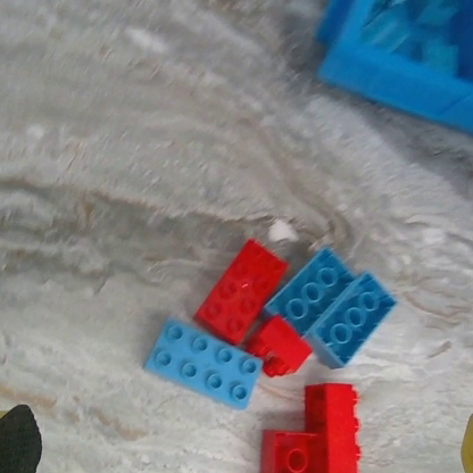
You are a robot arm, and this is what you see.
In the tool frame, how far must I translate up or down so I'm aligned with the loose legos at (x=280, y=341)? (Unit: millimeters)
It's 82 mm down in the gripper's frame.

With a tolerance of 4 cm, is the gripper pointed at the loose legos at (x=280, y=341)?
no

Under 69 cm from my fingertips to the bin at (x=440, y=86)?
yes

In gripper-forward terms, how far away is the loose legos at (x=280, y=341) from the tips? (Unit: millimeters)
153 mm from the fingertips.

